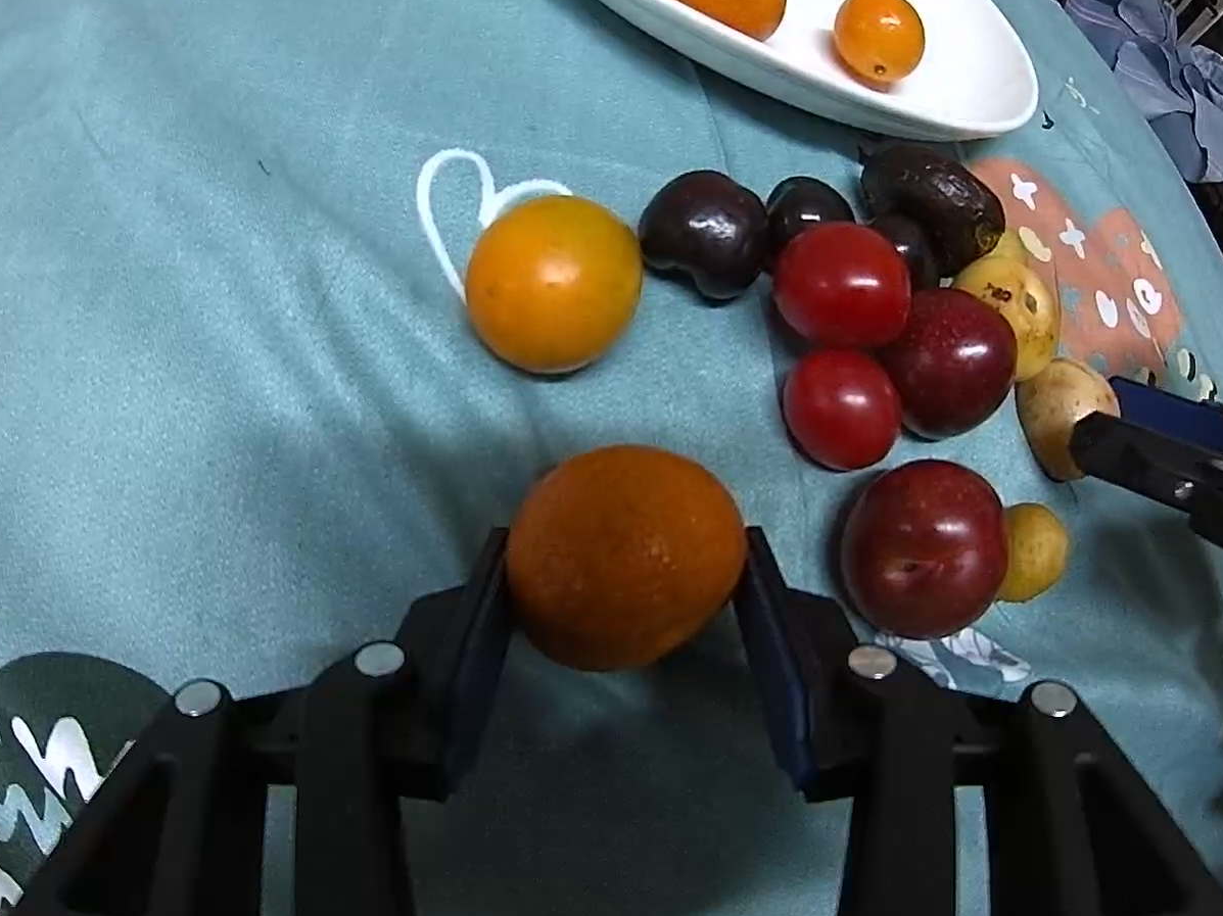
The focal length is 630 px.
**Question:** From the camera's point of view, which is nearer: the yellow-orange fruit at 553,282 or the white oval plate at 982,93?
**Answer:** the yellow-orange fruit

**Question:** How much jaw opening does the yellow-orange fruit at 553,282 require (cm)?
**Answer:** 4 centimeters

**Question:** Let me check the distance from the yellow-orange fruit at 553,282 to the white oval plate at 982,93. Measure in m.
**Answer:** 0.24 meters

